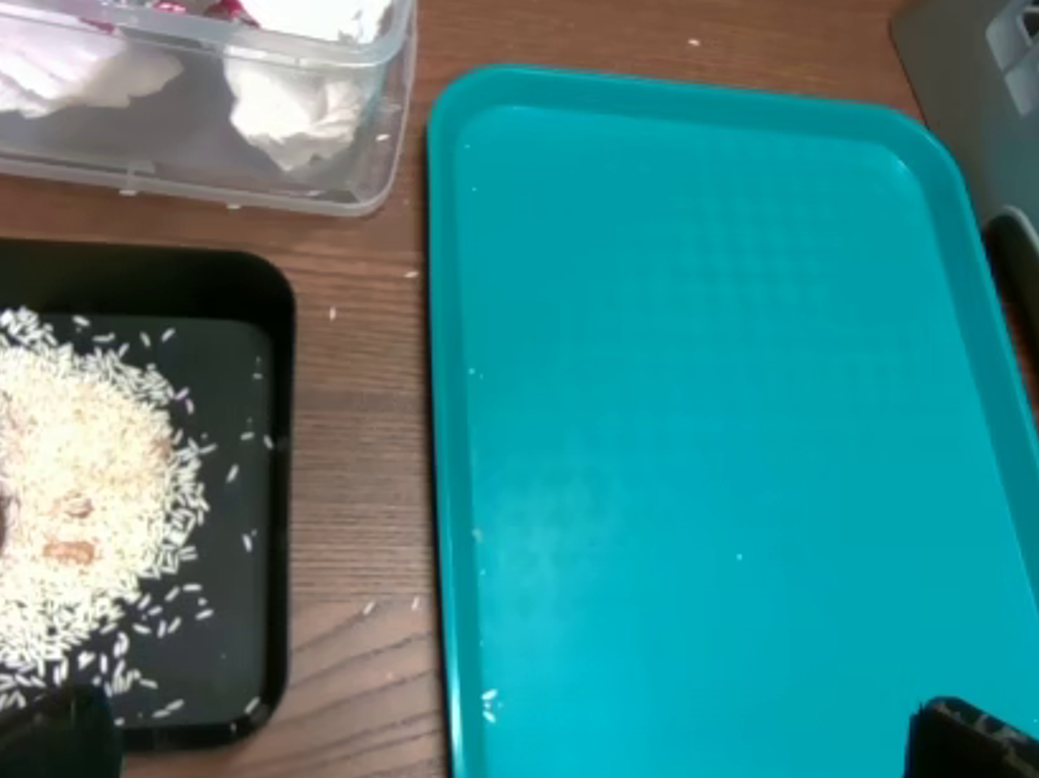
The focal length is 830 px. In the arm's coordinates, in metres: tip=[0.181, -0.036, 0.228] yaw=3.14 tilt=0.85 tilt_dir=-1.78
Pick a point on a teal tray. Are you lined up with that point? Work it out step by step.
Teal tray: pixel (758, 558)
Spot straight below the gripper: (367, 744)
Offset right in the image ≈ 0.167 m
Offset up in the image ≈ 0.080 m
Image right, in the arm's axes = (cos(yaw), sin(yaw)) = (cos(3.14), sin(3.14)) = (-1.000, 0.002)
Image up, in the arm's axes = (-sin(yaw), cos(yaw)) = (-0.002, -1.000)
Move = offset right * image right + offset up * image up = 0.167 * (-1.000, 0.002) + 0.080 * (-0.002, -1.000) = (-0.167, -0.080) m
New position = tip + move = (0.181, -0.036) + (-0.167, -0.080) = (0.014, -0.116) m
Length of the move = sqrt((-0.167)^2 + (-0.080)^2) = 0.185 m
Lined up (within 0.02 m)? 0.185 >= 0.02, so no
